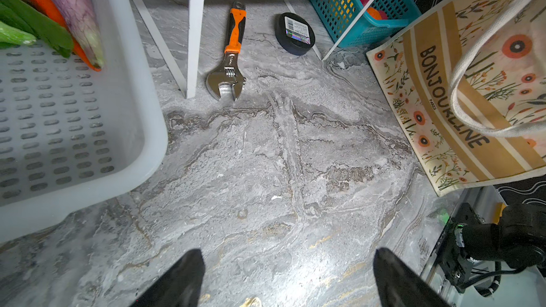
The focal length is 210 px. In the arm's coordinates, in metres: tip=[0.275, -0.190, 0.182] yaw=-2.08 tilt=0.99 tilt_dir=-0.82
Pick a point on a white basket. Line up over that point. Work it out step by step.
White basket: pixel (83, 129)
Going straight down, the gripper lands at: (222, 256)
Offset right in the image ≈ -0.155 m
Offset up in the image ≈ 0.110 m
Image right, in the arm's axes = (cos(yaw), sin(yaw)) = (cos(-2.08), sin(-2.08)) = (-0.487, -0.873)
Image up, in the arm's axes = (-sin(yaw), cos(yaw)) = (0.873, -0.487)
Move = offset right · image right + offset up · image up = -0.155 · (-0.487, -0.873) + 0.110 · (0.873, -0.487) = (0.172, 0.082) m
Target = tip + move = (0.275, -0.190) + (0.172, 0.082) = (0.447, -0.108) m
Distance to move = √(0.172² + 0.082²) = 0.191 m
Lined up before the move (within 0.02 m)? 0.191 ≥ 0.02, so no
